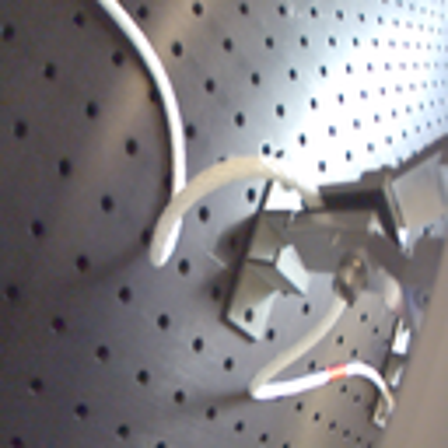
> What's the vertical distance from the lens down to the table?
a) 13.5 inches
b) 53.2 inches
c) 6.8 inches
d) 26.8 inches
c
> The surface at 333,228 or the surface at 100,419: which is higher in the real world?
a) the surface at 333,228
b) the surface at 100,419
a
